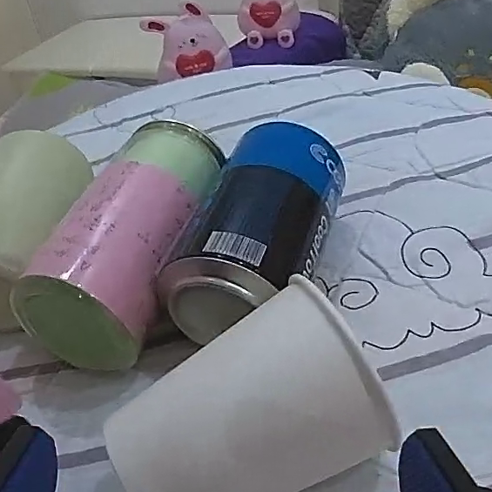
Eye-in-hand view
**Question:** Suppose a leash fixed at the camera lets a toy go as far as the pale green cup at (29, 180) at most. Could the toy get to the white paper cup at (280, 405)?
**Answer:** yes

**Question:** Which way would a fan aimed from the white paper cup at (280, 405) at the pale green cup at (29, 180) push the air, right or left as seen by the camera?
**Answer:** left

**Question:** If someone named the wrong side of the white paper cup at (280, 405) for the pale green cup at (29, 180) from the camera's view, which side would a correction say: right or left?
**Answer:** left

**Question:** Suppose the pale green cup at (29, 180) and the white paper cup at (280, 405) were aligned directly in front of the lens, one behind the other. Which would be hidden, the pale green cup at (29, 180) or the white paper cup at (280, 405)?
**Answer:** the pale green cup

